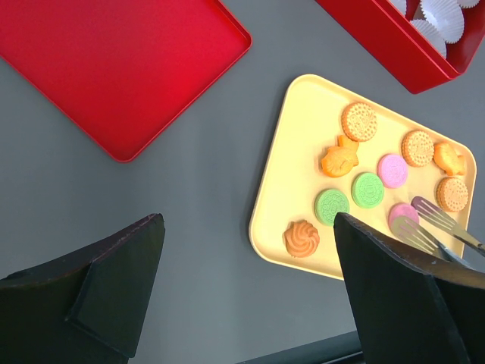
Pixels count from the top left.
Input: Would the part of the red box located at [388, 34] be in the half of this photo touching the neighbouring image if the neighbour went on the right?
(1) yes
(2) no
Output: (1) yes
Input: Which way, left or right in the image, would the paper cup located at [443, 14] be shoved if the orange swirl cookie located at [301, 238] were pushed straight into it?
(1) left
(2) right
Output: (2) right
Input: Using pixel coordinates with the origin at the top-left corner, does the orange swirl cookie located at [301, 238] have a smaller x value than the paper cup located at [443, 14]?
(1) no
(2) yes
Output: (2) yes
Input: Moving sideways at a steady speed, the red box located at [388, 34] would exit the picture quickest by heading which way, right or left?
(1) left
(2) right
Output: (2) right
